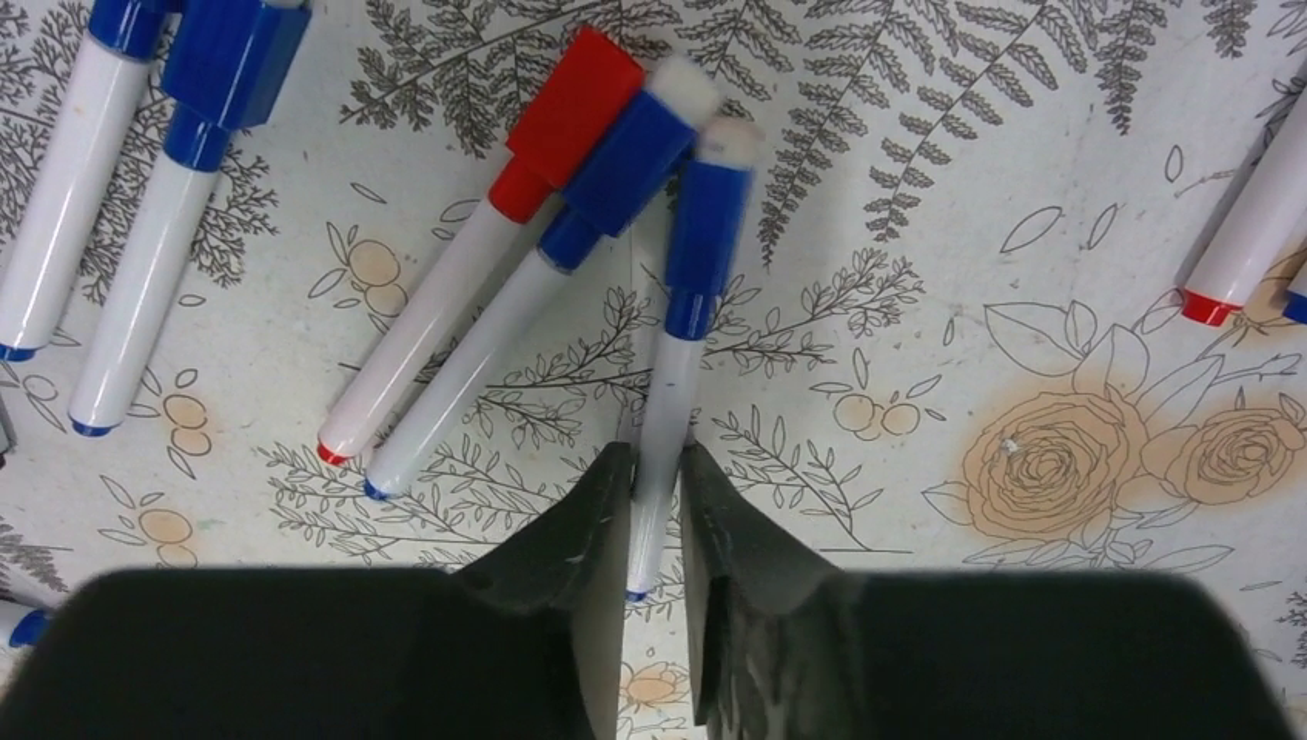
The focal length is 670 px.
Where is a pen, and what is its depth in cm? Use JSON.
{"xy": [623, 173], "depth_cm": 11.3}
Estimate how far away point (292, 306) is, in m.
0.14
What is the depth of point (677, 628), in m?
0.18
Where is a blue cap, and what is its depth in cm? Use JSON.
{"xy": [238, 34], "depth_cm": 10.5}
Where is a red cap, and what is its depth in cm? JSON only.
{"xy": [592, 85], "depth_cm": 10.6}
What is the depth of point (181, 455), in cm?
15.5
